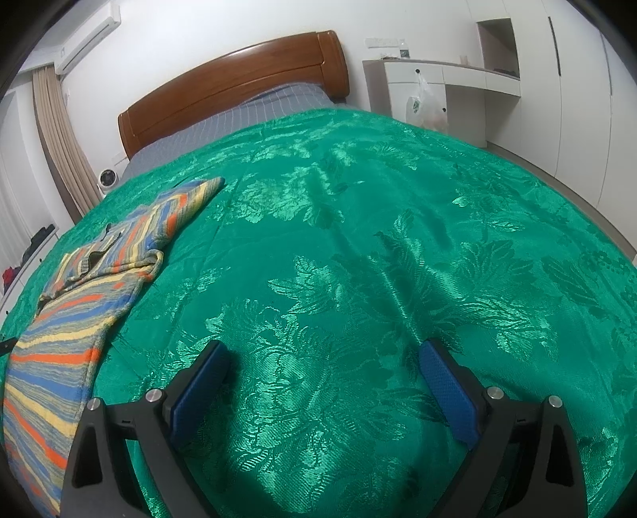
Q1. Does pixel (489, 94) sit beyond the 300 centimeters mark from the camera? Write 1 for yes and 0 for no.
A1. 0

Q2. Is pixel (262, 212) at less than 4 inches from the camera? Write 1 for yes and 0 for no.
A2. 0

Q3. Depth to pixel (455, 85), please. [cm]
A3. 108.8

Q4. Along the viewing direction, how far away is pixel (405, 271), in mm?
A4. 122

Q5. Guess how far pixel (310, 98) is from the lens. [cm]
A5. 114.7

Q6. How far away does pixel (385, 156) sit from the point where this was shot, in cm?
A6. 23.5

